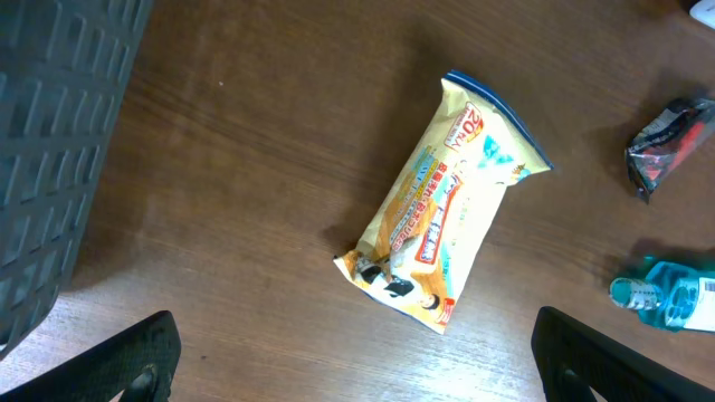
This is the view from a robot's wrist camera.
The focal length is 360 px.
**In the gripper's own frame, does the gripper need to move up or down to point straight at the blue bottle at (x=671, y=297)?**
Shift down.

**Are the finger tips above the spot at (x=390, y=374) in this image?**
Yep.

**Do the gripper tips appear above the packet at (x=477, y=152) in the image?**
Nope.

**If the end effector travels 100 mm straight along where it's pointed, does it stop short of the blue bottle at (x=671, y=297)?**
yep

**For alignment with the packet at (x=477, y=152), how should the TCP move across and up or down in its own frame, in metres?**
You'd move 0.101 m to the right and 0.026 m down.

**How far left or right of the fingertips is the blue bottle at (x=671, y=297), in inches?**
From here, 12.6 in to the right.

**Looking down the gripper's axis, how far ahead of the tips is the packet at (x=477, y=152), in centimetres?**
22.4 cm or so.

